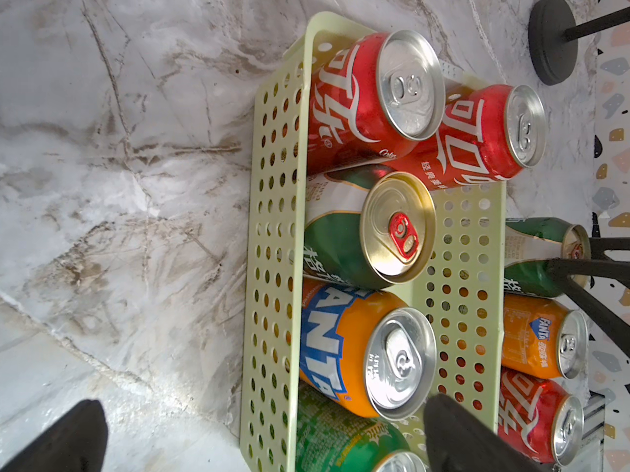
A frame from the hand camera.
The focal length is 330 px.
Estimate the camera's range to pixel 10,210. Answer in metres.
around 0.159 metres
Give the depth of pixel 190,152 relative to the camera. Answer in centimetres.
around 21.9 centimetres
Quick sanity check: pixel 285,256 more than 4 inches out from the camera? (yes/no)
yes
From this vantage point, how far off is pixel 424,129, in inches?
around 7.4 inches
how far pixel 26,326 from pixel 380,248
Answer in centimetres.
around 19.9 centimetres
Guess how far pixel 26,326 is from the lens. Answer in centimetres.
around 16.6 centimetres
